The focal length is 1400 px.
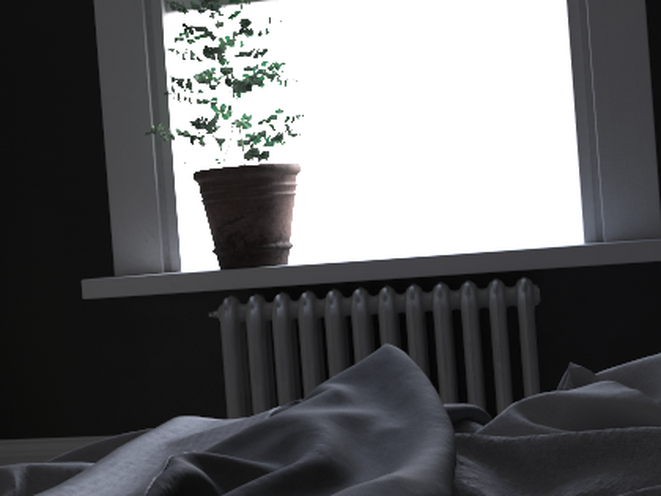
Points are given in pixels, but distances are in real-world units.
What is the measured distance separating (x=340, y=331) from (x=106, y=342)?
3.21ft

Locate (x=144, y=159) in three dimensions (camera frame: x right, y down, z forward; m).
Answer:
(-0.66, -0.31, 4.88)

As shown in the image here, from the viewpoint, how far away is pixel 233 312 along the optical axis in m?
4.64

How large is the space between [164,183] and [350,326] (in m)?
0.83

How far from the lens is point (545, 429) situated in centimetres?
200

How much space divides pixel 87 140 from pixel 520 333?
1711 millimetres

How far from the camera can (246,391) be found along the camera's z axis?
4.79m

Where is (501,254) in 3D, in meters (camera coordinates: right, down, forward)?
(0.54, 0.02, 4.57)

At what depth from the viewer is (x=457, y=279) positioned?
16.0 ft

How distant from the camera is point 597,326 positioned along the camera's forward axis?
4.82 meters

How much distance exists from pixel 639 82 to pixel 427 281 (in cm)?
95

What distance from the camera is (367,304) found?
4.61 meters

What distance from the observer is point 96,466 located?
6.28 ft

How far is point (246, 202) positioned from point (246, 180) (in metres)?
0.07

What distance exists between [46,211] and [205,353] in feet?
2.60

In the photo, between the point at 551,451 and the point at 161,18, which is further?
the point at 161,18

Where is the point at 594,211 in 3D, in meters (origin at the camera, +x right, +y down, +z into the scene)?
(0.85, -0.12, 4.71)

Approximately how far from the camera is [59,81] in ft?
16.6

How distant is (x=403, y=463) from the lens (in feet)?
5.51
